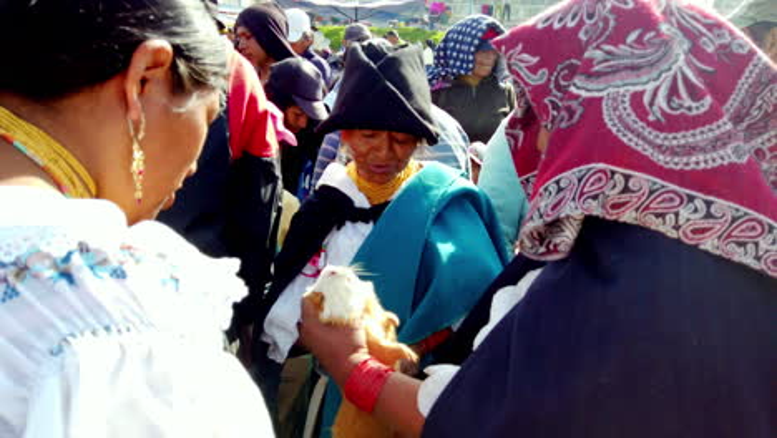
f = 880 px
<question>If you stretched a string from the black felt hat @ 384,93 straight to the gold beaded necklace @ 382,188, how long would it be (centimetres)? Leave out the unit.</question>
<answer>20.5</answer>
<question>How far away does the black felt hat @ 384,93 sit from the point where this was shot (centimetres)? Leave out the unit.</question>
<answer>185.7</answer>
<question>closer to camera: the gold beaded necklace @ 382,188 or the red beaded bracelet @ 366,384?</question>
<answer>red beaded bracelet</answer>
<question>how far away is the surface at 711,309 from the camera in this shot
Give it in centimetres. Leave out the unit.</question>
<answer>115.2</answer>
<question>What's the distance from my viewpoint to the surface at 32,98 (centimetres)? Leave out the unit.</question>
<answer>104.5</answer>
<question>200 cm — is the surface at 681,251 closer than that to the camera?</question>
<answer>Yes.</answer>
